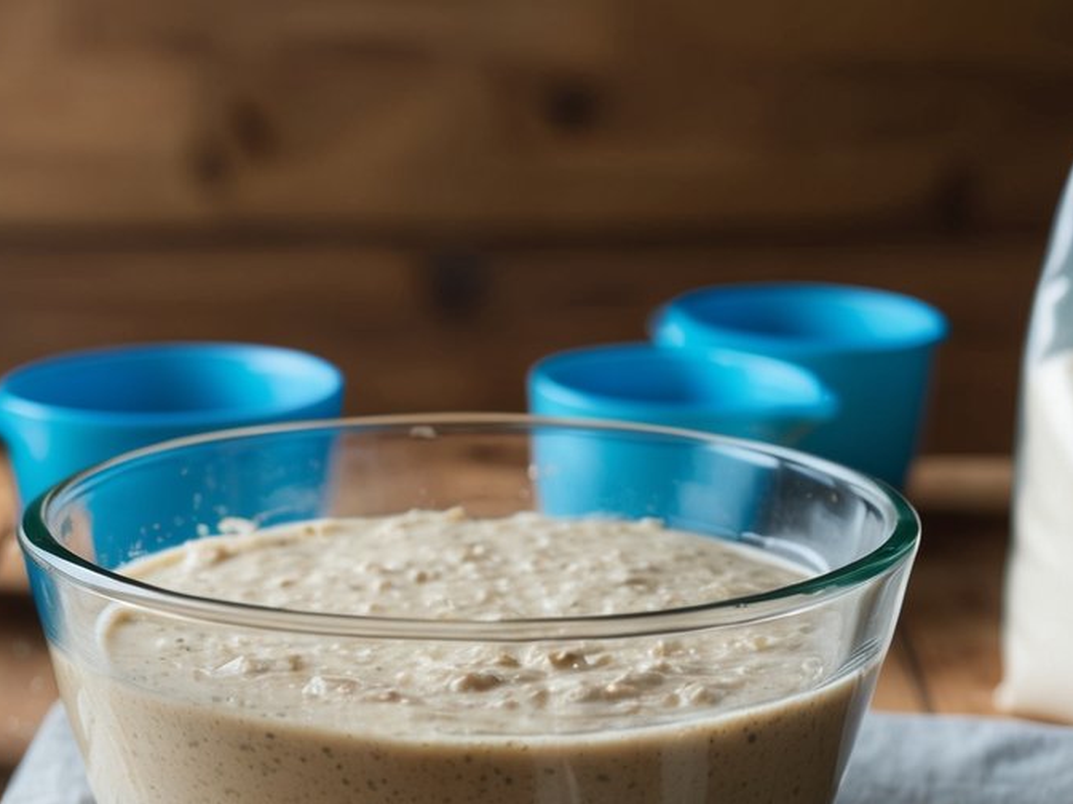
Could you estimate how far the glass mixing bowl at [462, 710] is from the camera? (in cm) Roughly 70.7 centimeters.
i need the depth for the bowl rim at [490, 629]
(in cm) Roughly 67.9 centimeters.
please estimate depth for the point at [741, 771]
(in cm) Roughly 71.9 centimeters.
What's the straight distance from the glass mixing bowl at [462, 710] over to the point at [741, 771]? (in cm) Roughly 6.6 centimeters.
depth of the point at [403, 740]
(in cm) Roughly 69.8 centimeters.
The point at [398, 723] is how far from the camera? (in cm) Roughly 70.3 centimeters.
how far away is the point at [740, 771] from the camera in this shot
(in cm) Roughly 71.9 centimeters.
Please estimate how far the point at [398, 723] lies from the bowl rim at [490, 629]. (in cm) Roughly 3.7 centimeters.
